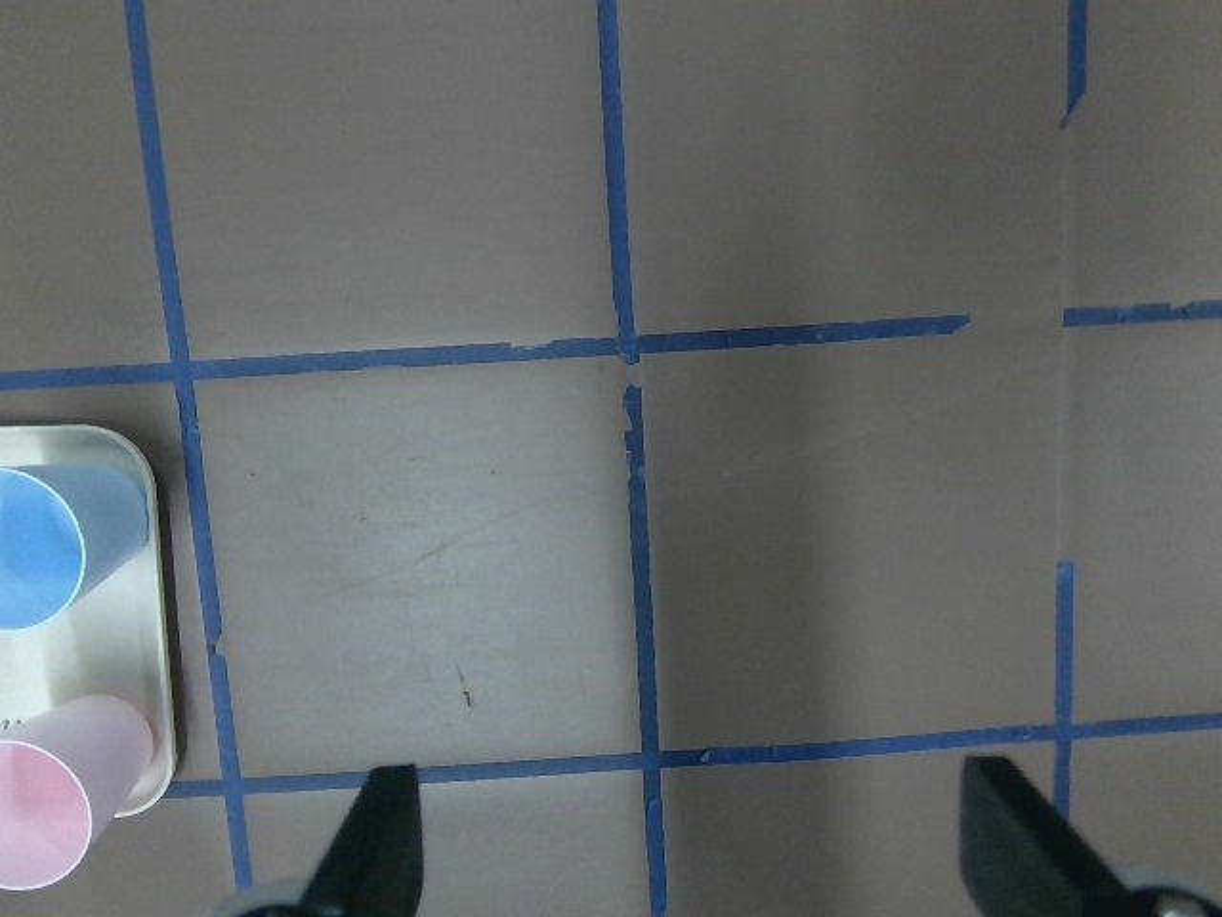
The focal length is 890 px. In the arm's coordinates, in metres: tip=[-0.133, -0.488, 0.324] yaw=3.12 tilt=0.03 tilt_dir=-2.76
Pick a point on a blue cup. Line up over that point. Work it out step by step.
Blue cup: at (56, 543)
Going straight down, the gripper lands at: (626, 505)
Error right in the image ≈ -0.306 m
Error up in the image ≈ -0.010 m
Image right, in the arm's axes = (cos(yaw), sin(yaw)) = (cos(3.12), sin(3.12)) = (-1.000, 0.022)
Image up, in the arm's axes = (-sin(yaw), cos(yaw)) = (-0.022, -1.000)
Move = error right × image right + error up × image up = -0.306 × (-1.000, 0.022) + (-0.010) × (-0.022, -1.000) = (0.306, 0.003) m
Target = tip + move = (-0.133, -0.488) + (0.306, 0.003) = (0.173, -0.485) m
Distance to move = √(0.306² + 0.003²) = 0.306 m
Lined up before moving (within 0.02 m)? 0.306 ≥ 0.02, so no
